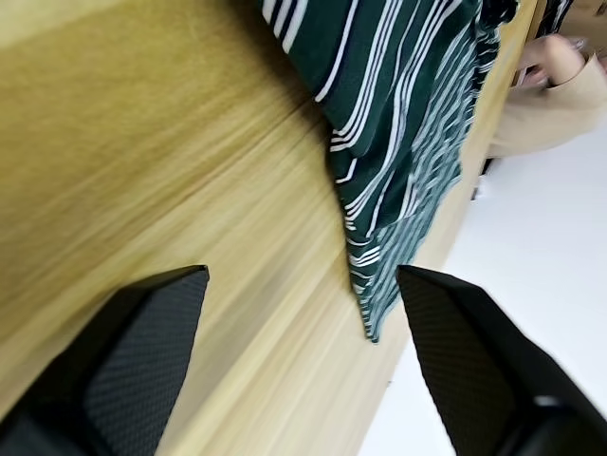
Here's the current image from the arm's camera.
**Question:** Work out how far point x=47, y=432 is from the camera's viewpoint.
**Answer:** 1.9 in

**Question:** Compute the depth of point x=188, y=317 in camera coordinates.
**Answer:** 3.3 in

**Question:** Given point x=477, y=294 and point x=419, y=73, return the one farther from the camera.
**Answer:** Point x=419, y=73

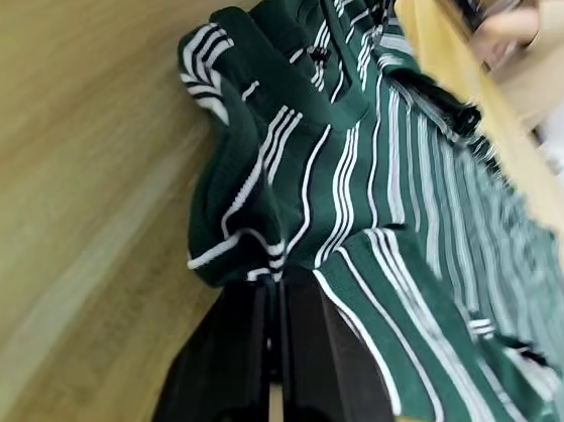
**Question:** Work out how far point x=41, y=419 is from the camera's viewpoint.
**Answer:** 2.4 in

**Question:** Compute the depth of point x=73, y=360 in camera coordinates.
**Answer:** 2.8 in

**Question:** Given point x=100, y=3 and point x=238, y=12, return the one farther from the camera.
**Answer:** Point x=238, y=12

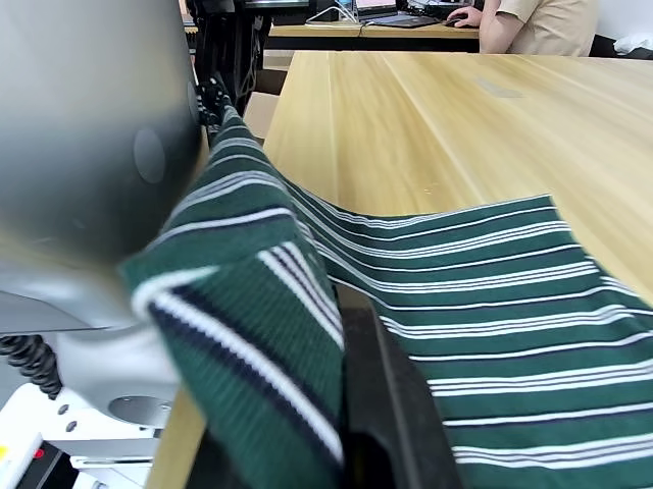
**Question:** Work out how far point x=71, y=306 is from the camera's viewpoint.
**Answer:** 4.7 in

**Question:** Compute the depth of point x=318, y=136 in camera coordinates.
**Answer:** 16.3 in

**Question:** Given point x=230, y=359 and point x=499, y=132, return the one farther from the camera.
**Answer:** Point x=499, y=132

